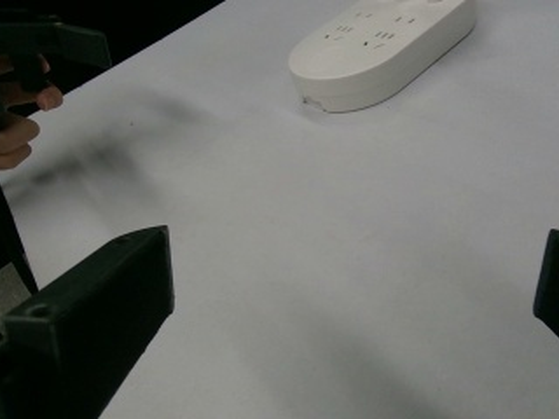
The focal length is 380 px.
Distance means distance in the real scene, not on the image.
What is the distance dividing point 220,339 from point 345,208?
3.87 inches

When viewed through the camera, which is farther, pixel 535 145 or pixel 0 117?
pixel 0 117

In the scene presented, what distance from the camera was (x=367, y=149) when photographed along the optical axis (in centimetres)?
24.8

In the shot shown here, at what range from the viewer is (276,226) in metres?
0.232

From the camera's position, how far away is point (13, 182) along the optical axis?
0.406m

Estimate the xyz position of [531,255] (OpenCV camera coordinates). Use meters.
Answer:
(0.114, 0.021, 0.161)

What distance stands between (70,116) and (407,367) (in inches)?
18.82

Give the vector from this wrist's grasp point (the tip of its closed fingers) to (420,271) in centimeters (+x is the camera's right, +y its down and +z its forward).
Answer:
(4.9, 2.3, 6.6)

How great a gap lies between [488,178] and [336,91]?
0.123 m

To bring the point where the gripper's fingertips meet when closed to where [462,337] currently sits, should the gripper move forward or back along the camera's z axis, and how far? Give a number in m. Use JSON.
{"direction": "forward", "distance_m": 0.039}

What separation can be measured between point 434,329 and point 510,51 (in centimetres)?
22.2

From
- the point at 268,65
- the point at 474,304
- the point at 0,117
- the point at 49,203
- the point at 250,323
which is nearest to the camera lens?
the point at 474,304

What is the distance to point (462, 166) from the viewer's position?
0.686 ft

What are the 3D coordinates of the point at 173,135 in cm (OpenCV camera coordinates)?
(-9.5, -6.8, 35.5)

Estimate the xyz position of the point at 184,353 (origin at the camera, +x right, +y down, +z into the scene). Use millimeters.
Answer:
(-48, 73, 197)

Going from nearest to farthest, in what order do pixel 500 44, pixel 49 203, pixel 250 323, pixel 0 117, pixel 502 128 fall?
1. pixel 250 323
2. pixel 502 128
3. pixel 500 44
4. pixel 0 117
5. pixel 49 203

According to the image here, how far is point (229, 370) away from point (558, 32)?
0.314 metres

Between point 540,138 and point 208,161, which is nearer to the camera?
point 540,138

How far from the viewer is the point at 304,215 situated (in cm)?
22.9

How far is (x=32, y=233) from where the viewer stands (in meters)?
0.327

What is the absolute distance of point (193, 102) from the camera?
38.8 centimetres

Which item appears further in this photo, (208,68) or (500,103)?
(208,68)

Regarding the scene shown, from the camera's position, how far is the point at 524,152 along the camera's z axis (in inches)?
7.81

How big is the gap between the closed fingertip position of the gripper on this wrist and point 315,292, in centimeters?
8.8

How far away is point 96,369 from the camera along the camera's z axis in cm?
6.6

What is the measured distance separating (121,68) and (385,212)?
465 mm

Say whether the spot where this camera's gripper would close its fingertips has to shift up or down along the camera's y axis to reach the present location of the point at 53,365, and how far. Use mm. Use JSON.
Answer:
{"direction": "down", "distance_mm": 17}
